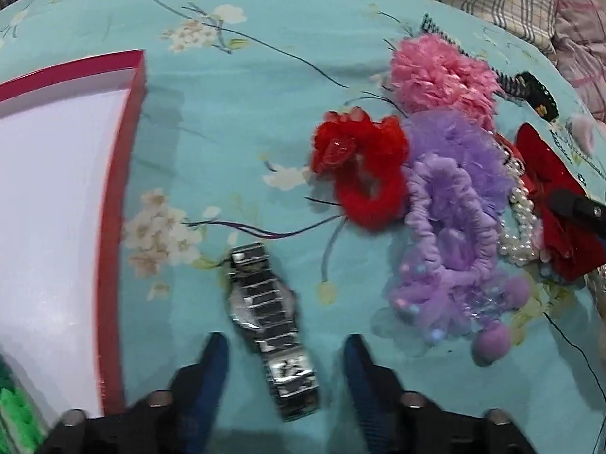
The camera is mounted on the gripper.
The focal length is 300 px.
Input: longest dimension the metal watch
Measure in inches.
Output: 2.9 inches
Input: Set the gripper width for the metal watch: how wide is it? Measure in inches.
Output: 0.9 inches
Input: Which of these is closer to the viewer: the red-rimmed white tray or the red scrunchie?
Output: The red-rimmed white tray
Input: how far the red-rimmed white tray at (117,216) from the red scrunchie at (363,172)
Measure in inches.
Output: 4.5 inches
